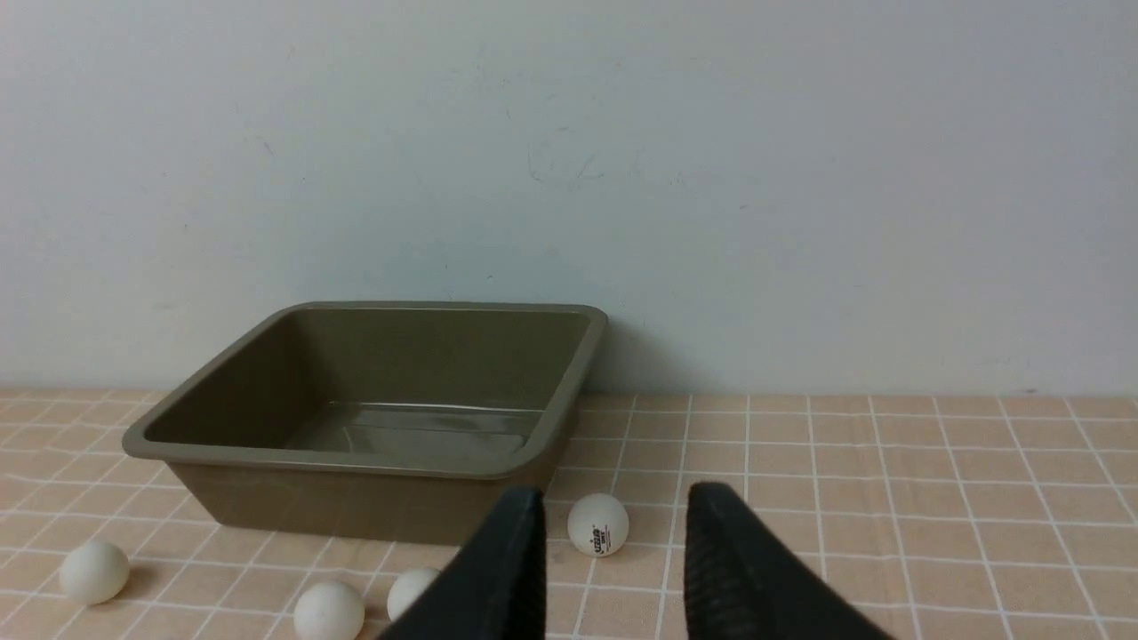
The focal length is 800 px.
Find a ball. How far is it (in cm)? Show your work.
Pixel: (598, 516)
Edges: (598, 493), (598, 556)
Apparent span = 556 - 493 = 63 px
Physical span ≈ 3.9 cm
Distance from the camera = focal length · physical span / apparent span = 800 · 3.9 / 63 = 49.5 cm
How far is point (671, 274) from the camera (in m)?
0.649
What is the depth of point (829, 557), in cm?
50.7
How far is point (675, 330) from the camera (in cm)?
67.2
